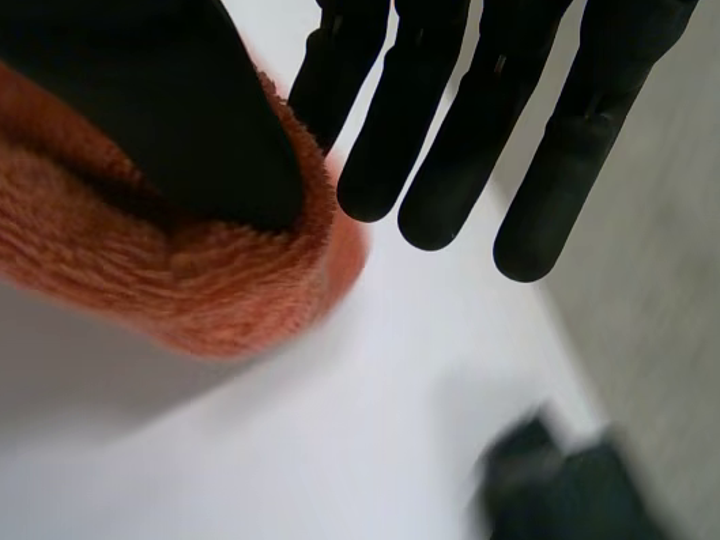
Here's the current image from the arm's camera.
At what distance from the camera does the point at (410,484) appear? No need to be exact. 10 inches
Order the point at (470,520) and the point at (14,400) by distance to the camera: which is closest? the point at (14,400)
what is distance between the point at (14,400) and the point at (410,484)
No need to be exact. 7 inches
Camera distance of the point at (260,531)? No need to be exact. 7 inches
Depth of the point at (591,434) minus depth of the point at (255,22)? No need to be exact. 9 inches
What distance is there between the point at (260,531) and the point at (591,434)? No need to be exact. 18 inches
